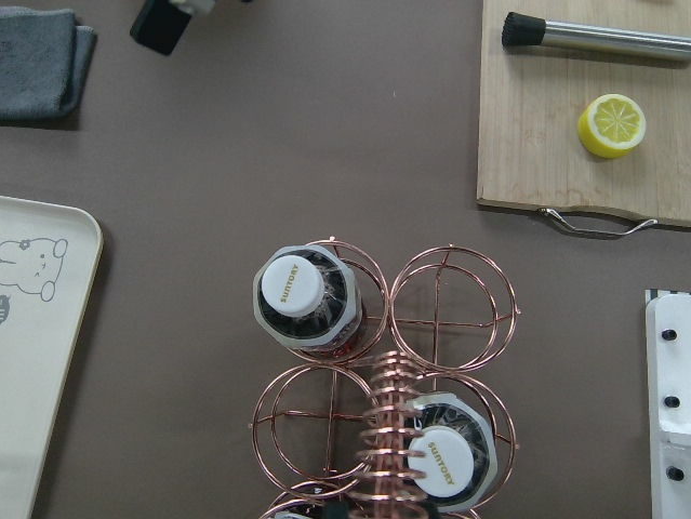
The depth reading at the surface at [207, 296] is 0.47 m.
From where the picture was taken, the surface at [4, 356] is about 0.44 m away.
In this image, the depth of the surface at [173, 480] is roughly 0.43 m.
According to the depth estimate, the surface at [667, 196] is 0.50 m from the camera.
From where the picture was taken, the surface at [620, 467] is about 0.45 m away.
